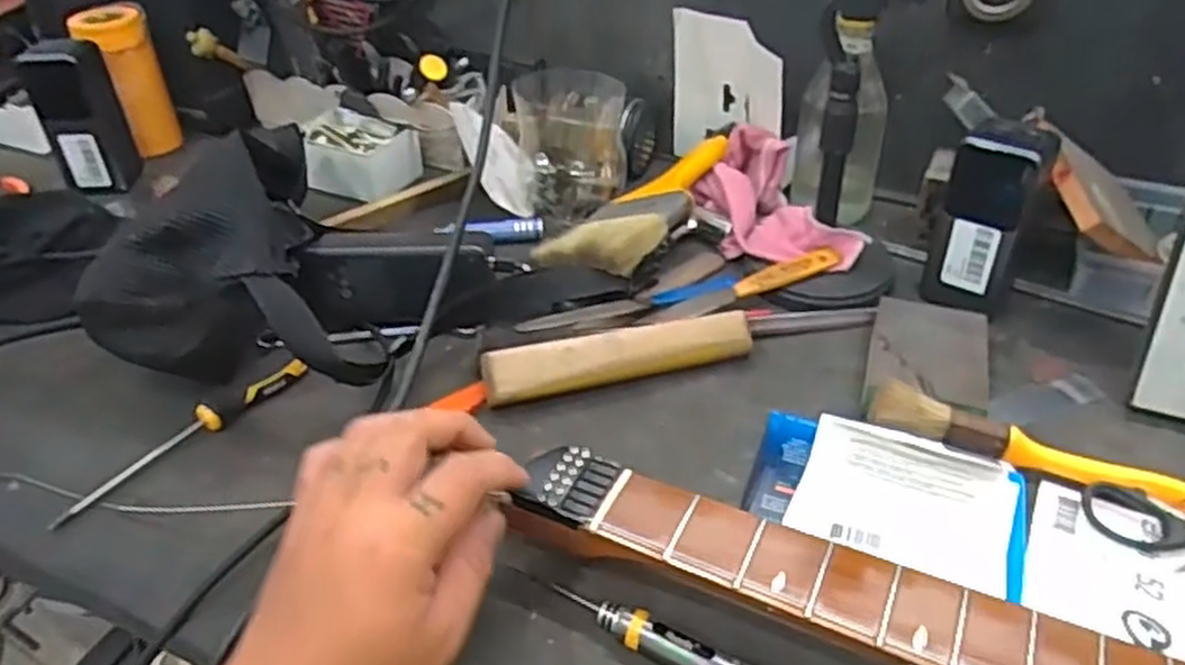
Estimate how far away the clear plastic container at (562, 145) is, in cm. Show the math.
Edge pixels: (568, 67), (569, 224)
True size ~ 13.7 cm
Apparent size = sqrt((569 - 568)**2 + (224 - 67)**2) = 157 px
Focal length ~ 830 px
Distance = focal length * true size / apparent size = 830 * 13.7 / 157 = 72.4 cm
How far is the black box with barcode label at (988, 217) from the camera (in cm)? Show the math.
Edge pixels: (1015, 120), (953, 307)
True size ~ 13.7 cm
Apparent size = sqrt((1015 - 953)**2 + (307 - 120)**2) = 197 px
Distance = focal length * true size / apparent size = 830 * 13.7 / 197 = 57.7 cm
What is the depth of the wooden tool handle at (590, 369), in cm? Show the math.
Edge pixels: (430, 404), (752, 339)
True size ~ 21.2 cm
Apparent size = sqrt((752 - 430)**2 + (404 - 339)**2) = 328 px
Distance = focal length * true size / apparent size = 830 * 21.2 / 328 = 53.6 cm
